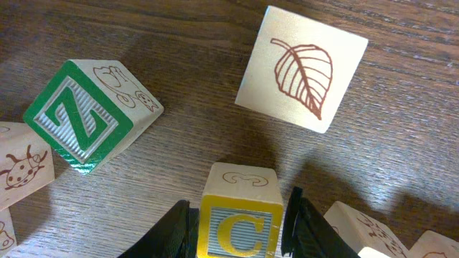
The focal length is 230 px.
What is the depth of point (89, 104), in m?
0.078
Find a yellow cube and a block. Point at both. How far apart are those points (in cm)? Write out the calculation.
Yellow cube: at (241, 203), depth ≈ 7.9 cm
Block: at (95, 108), depth ≈ 7.8 cm
Difference across the image ≈ 5.9 cm
Depth difference = 7.9 − 7.8 = 0.1 cm
Straight-line distance = √(difference across the image² + depth difference²) = √(5.9² + 0.1²) = 5.9 cm
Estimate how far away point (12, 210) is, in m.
0.131
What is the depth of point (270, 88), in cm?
7.1
